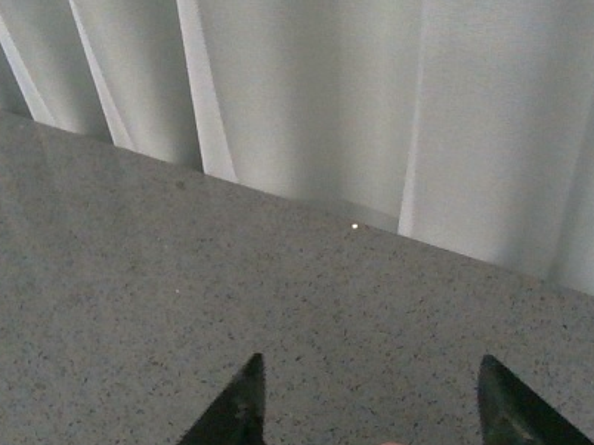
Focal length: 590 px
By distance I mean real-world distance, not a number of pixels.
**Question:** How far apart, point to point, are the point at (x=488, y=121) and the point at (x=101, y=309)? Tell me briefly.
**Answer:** Best guess: 317 mm.

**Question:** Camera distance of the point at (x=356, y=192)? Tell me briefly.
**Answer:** 552 mm or so.

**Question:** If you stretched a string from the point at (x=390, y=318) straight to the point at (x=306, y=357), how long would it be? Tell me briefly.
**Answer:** ~69 mm

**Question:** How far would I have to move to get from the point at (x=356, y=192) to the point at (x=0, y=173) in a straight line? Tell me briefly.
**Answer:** roughly 386 mm

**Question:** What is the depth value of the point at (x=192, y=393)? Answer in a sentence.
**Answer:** It's 383 mm away.

